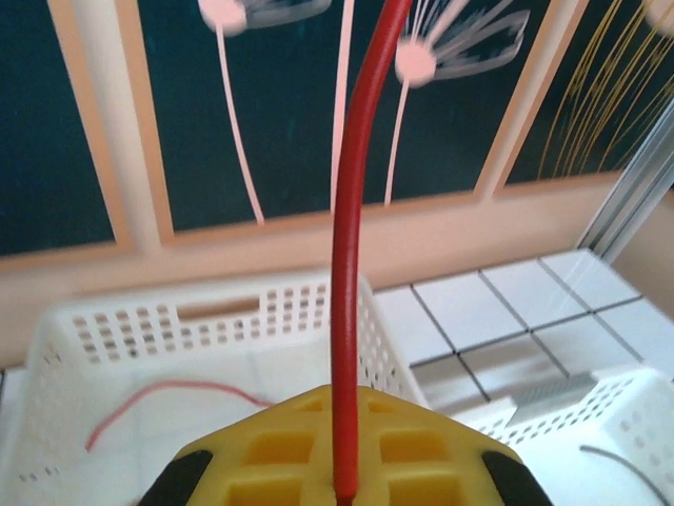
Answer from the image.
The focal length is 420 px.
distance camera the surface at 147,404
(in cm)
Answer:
From the lens, the surface at 147,404 is about 34.0 cm away.
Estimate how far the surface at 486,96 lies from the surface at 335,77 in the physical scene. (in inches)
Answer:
A straight line from the surface at 335,77 to the surface at 486,96 would be 5.9 in long.
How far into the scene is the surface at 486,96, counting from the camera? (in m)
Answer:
Measured from the camera, the surface at 486,96 is 0.370 m away.
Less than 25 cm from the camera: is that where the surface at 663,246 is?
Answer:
No
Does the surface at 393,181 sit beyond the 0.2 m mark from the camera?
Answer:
Yes
